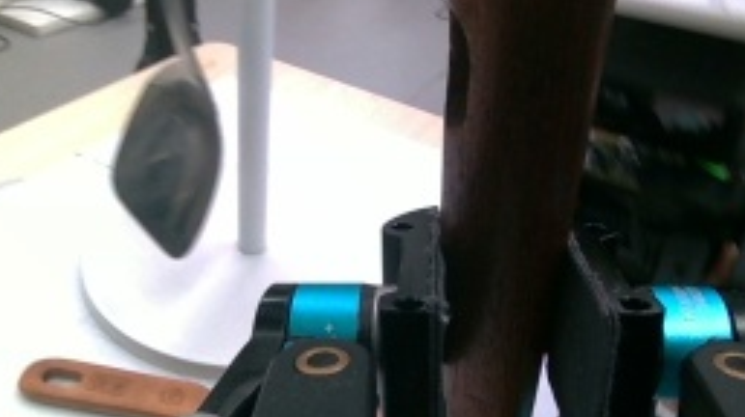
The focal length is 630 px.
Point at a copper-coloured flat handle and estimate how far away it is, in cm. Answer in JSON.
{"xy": [117, 392], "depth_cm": 31.9}
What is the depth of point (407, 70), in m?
2.08
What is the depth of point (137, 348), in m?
0.34
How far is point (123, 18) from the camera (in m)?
2.02
